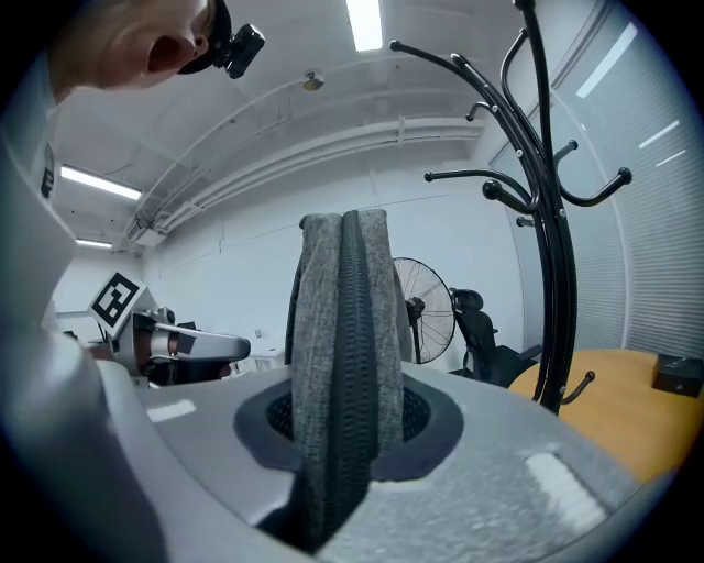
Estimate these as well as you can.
- pixel <430, 356> camera depth: 3.5 feet.
- 3D distance between pixel <224, 280> and pixel <498, 228>: 11.7 feet.
- pixel <418, 308> camera depth: 3.6 feet.
- excess range of pixel <224, 280> relative to pixel <498, 228>: 2.0 feet.
- pixel <264, 247> range from camera: 6.4 feet.
- Distance (pixel <480, 331>, pixel <430, 356>): 1.3 feet.
- camera-to-pixel <299, 205> distance: 6.3 feet.
